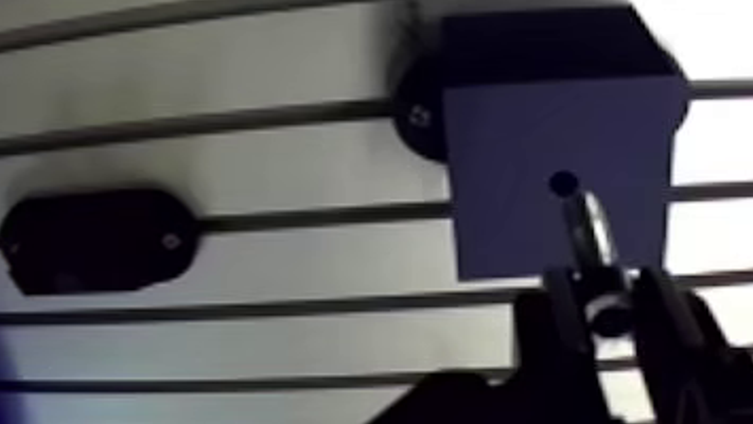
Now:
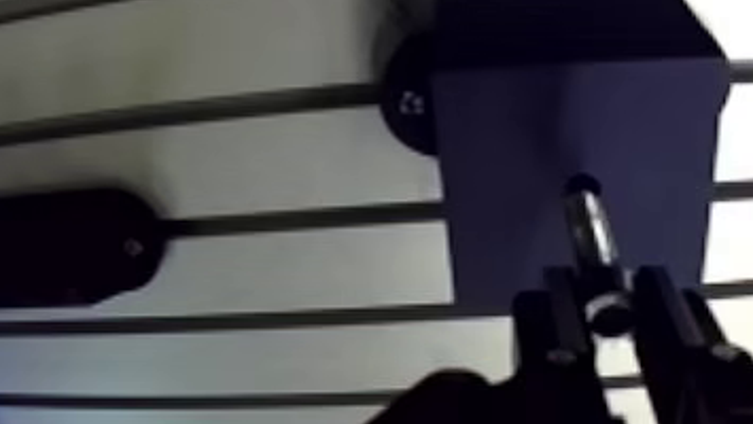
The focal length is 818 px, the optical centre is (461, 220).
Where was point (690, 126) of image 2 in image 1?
[651, 136]
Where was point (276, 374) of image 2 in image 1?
[294, 358]
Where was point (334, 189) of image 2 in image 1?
[351, 191]
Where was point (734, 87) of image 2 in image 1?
[693, 103]
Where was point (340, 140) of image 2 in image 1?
[357, 148]
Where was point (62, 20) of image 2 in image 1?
[116, 40]
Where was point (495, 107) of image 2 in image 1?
[494, 118]
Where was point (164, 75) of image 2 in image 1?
[205, 90]
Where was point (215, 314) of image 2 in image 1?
[240, 304]
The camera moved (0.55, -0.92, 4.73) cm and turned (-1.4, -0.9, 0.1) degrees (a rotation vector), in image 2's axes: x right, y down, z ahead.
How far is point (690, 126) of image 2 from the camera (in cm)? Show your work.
Match in image 1: (651, 136)
Lens distortion: too large to triangulate
Depth ≈ 20.5 cm
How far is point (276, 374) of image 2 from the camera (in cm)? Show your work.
Match in image 1: (294, 358)
Lens distortion: small
With the camera's turn undone = (294, 358) rotated by (1.4, 0.9, -0.1) degrees = (308, 337)
Shift in y = 337 − 374 = -37 px
Pixels from centre = 337 − 220 = 117 px
Depth = (focal length × move down − pixels from centre × move ahead) / shift = (818 × (-0.92) − 117 × 4.73) / (-37) = (-752.56 − 553.41) / (-37) = -1305.97 / (-37) = 35.3 cm
